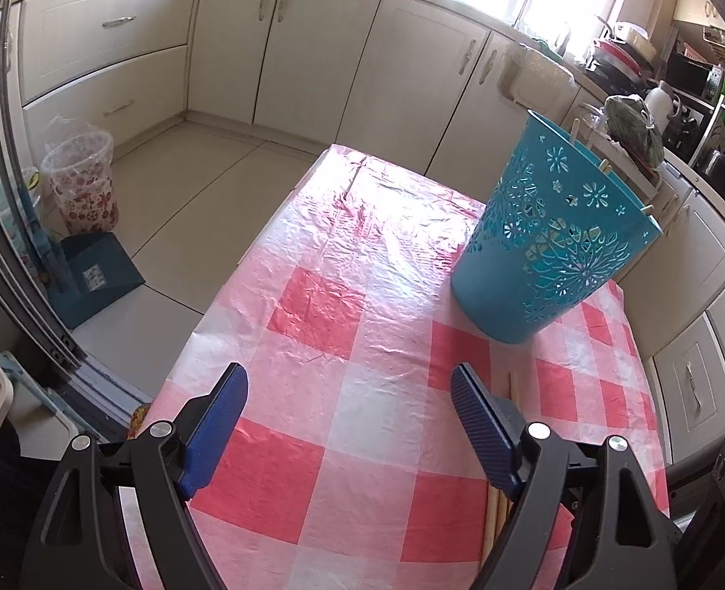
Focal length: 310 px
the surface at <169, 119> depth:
99.1 centimeters.
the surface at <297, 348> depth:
18.0 centimeters.
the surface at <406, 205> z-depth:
31.5 centimeters.
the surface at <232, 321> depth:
17.3 centimeters.
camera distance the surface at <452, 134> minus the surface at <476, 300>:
73.3 centimeters.
